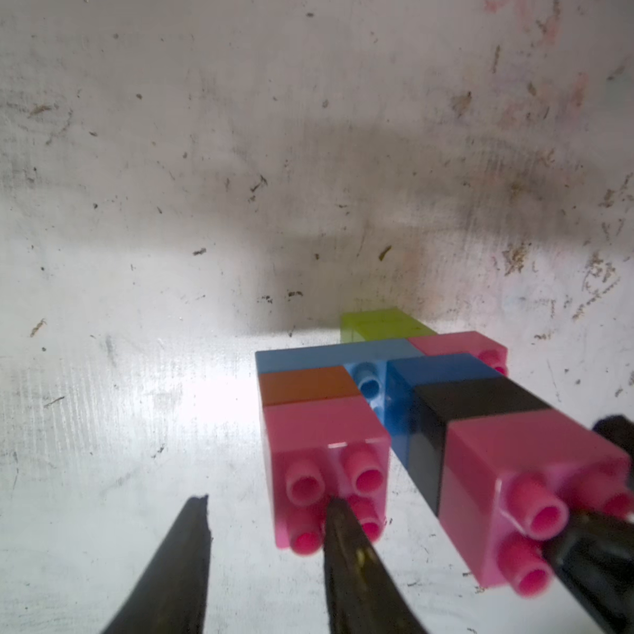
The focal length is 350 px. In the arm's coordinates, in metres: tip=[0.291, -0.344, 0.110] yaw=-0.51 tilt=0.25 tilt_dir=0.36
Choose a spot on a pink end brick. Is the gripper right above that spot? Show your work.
Pink end brick: pixel (325, 439)
Going straight down, the gripper lands at: (266, 516)
Error right in the picture ≈ 0.015 m
Error up in the picture ≈ 0.022 m
Picture right, in the arm's axes = (cos(yaw), sin(yaw)) = (cos(-0.51), sin(-0.51)) = (0.873, -0.488)
Picture up, in the arm's axes = (-sin(yaw), cos(yaw)) = (0.488, 0.873)
Move = error right × picture right + error up × picture up = 0.015 × (0.873, -0.488) + 0.022 × (0.488, 0.873) = (0.024, 0.012) m
New position = tip + move = (0.291, -0.344) + (0.024, 0.012) = (0.315, -0.332) m
Distance to move = √(0.024² + 0.012²) = 0.027 m
Lined up (within 0.02 m)? 0.027 ≥ 0.02, so no
